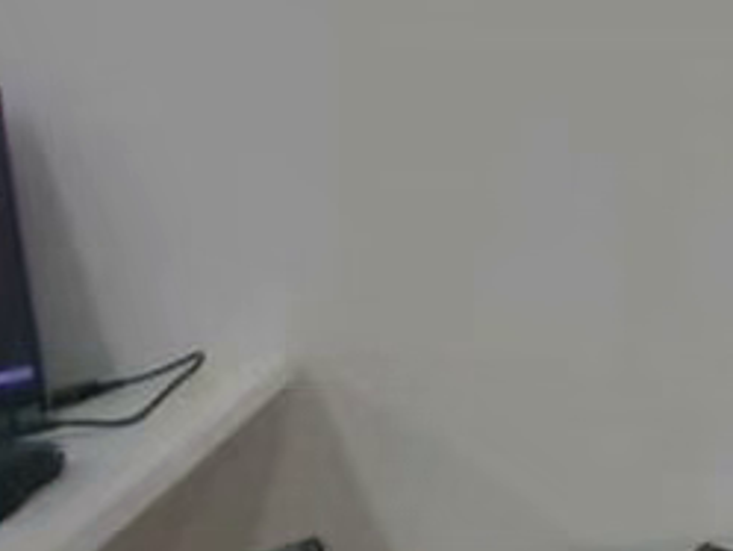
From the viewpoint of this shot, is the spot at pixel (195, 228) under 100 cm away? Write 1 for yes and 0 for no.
1
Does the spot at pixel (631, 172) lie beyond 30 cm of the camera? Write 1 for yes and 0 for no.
1
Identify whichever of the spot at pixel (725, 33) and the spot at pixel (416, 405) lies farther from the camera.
spot at pixel (416, 405)
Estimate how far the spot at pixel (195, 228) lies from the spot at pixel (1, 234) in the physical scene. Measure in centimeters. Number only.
14.5
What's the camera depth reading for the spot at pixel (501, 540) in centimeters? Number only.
73.9
